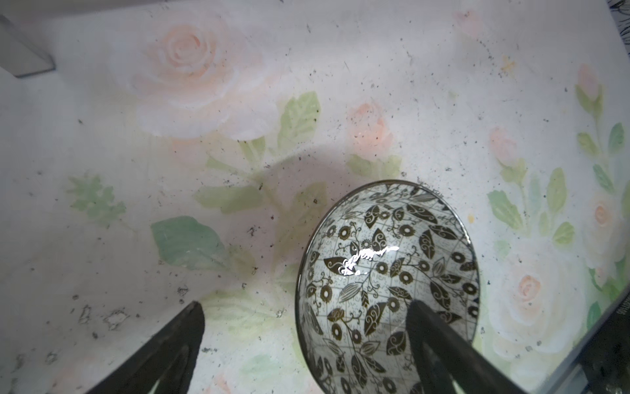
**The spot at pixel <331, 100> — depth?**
approximately 18.6 centimeters

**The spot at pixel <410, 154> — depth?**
approximately 20.2 centimeters

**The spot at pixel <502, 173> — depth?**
approximately 23.0 centimeters

